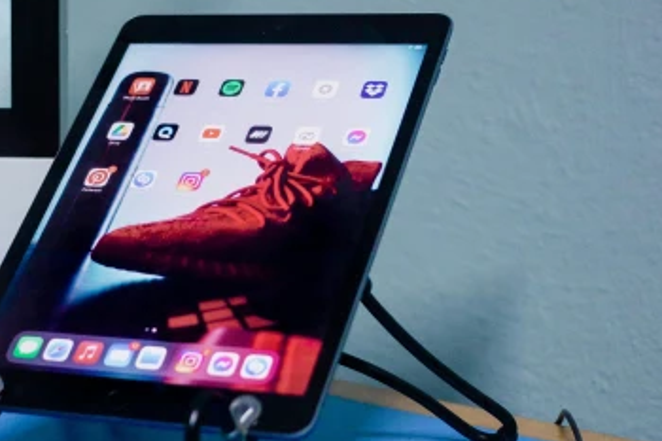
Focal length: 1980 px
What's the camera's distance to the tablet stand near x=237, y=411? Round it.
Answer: 34 inches
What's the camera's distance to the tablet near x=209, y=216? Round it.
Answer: 37 inches
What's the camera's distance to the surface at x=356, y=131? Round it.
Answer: 37 inches
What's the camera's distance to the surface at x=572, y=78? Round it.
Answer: 42 inches
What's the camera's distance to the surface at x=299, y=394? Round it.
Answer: 34 inches
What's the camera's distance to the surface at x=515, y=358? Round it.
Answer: 43 inches
